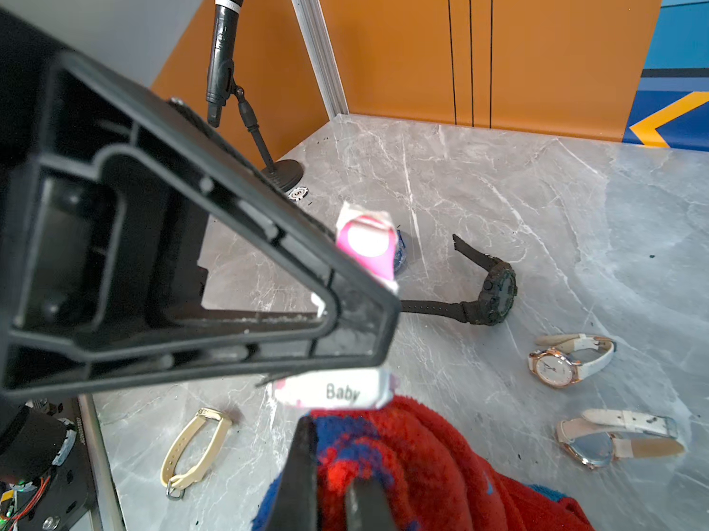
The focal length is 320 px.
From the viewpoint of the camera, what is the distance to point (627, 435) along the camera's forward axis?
0.223m

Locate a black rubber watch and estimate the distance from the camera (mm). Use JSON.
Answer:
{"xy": [488, 295], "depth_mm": 299}

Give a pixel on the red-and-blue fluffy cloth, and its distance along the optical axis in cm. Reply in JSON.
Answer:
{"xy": [434, 473], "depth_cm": 8.4}

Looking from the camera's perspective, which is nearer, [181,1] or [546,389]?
[181,1]

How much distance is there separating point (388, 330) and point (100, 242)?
0.212 ft

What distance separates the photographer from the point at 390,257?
0.074 metres

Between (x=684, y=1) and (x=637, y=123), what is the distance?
0.134 meters

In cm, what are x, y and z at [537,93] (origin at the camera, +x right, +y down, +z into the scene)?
(29.7, -26.1, 52.0)

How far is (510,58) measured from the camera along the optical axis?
515mm

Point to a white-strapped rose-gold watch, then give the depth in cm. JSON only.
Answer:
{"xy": [564, 362], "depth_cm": 26.7}

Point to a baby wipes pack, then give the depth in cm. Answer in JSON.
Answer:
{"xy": [334, 390], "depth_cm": 7.5}

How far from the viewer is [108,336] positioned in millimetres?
68

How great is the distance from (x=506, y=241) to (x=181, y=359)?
398 mm

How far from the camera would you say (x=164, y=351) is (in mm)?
65

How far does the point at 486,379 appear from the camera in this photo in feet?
0.972

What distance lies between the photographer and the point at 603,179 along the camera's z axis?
0.418 m

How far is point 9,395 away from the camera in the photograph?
6.2 centimetres

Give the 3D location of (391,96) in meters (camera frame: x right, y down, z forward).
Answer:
(0.084, -0.362, 0.725)

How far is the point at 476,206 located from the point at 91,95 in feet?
1.490

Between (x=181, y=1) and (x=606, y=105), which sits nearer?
(x=181, y=1)

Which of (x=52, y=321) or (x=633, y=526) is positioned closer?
(x=52, y=321)
